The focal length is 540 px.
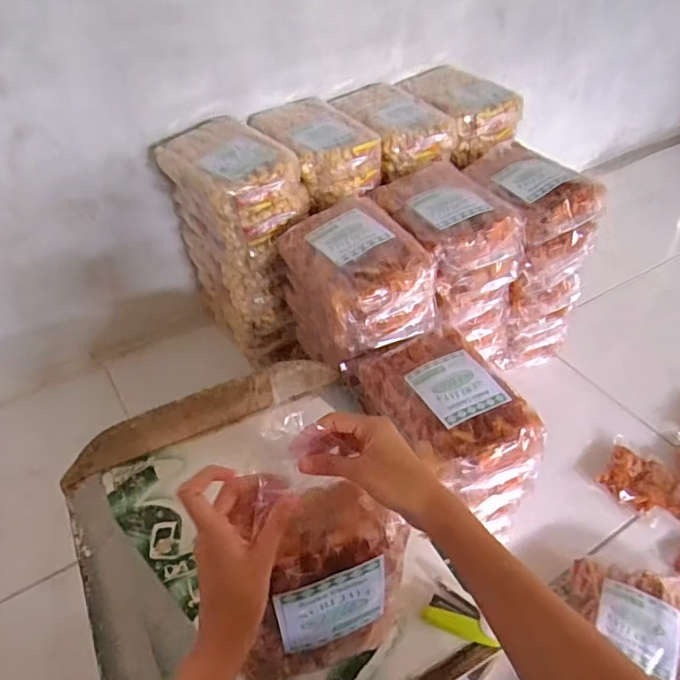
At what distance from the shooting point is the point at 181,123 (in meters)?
0.941

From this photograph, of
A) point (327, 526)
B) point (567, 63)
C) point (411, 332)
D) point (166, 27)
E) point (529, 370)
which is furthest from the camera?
point (567, 63)

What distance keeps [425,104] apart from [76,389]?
2.849ft

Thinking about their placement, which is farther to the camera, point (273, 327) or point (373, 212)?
point (273, 327)

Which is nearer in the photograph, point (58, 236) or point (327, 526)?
point (327, 526)

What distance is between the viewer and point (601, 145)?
5.520ft

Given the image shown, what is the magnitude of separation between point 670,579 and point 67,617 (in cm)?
82.5

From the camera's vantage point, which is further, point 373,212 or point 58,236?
point 58,236

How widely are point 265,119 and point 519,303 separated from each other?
0.558 m

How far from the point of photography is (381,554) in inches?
18.00

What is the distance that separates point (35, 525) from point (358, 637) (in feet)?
2.063

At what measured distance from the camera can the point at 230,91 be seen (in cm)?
95.5

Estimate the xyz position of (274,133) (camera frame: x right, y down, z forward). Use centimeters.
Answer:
(-11.4, -35.6, 92.8)

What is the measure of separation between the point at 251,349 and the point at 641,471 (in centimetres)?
70.1

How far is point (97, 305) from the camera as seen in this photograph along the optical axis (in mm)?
1028

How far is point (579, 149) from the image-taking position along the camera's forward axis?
5.322 feet

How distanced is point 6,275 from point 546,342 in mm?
987

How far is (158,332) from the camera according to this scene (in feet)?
3.584

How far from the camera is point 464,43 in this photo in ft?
4.151

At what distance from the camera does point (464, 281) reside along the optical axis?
80.3cm

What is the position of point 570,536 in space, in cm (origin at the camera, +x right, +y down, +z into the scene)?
(36.8, 31.3, 85.8)

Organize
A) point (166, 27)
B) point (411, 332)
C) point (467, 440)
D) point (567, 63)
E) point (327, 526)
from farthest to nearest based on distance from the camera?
point (567, 63), point (166, 27), point (411, 332), point (467, 440), point (327, 526)

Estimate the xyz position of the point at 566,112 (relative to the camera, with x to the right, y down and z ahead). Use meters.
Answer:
(0.620, -0.623, 1.477)
